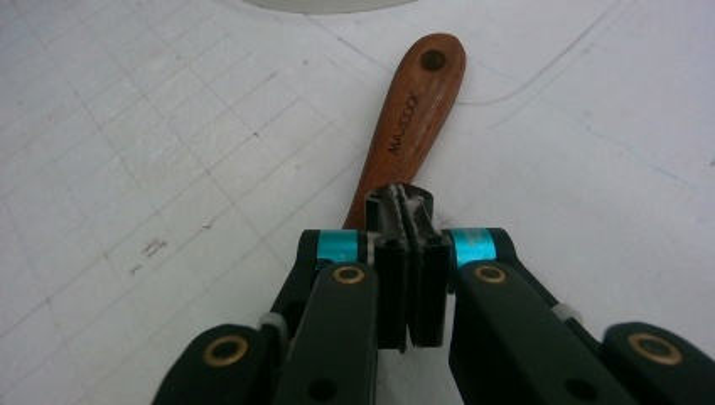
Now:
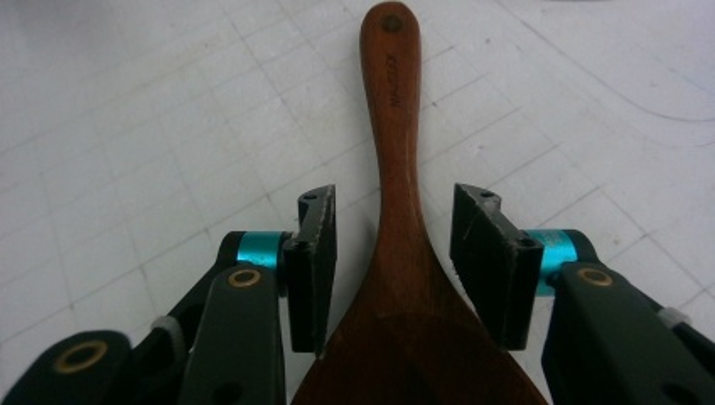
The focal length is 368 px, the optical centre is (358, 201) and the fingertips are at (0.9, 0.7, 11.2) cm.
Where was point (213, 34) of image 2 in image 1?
[57, 105]
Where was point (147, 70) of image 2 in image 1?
out of view
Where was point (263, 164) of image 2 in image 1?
[102, 224]
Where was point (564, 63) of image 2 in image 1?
[374, 70]
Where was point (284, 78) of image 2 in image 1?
[122, 136]
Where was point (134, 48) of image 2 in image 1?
out of view
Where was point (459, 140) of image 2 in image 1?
[277, 165]
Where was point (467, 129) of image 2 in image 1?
[285, 152]
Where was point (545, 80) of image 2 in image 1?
[356, 89]
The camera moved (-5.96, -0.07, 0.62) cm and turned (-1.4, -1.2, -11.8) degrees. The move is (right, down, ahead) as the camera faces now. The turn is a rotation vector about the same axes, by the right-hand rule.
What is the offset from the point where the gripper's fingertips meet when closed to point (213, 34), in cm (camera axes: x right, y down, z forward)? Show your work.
Same point in image 1: (57, 105)
Lens distortion: small
Corrected for the turn = (57, 105) rotated by (1.4, 1.2, 11.8) degrees = (94, 39)
Shift in x = 94 - 213 = -119 px
Pixels from centre = 94 - 358 = -264 px
Depth = (focal length * move right - pixels from centre * move ahead) / shift = (368 * (-5.96) - (-264) * 0.62) / (-119) = (-2193.28 - (-163.68)) / (-119) = -2029.6 / (-119) = 17.1 cm
Right of the camera = (x - centre x) * depth / focal length = (213 - 358) * 17.1 / 368 = -6.7 cm
Down from the camera = (y - centre y) * depth / focal length = (34 - 201) * 17.1 / 368 = -7.8 cm
From the fingertips = (right, down, depth) - fingertips = (-6.7, -7.8, 17.1) - (0.9, 0.7, 11.2) = (-7.6, -8.5, 5.9) cm
Between the fingers? no
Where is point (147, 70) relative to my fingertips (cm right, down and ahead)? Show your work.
Same point in image 1: out of view, so can't triangulate
Depth ≈ 16.1 cm
Right of the camera = (x - centre x) * depth / focal length = (147 - 358) * 16.1 / 368 = -9.2 cm
Down from the camera = (y - centre y) * depth / focal length = (70 - 201) * 16.1 / 368 = -5.7 cm
From the fingertips = (right, down, depth) - fingertips = (-9.2, -5.7, 16.1) - (0.9, 0.7, 11.2) = (-10.1, -6.4, 4.9) cm
Between the fingers? no
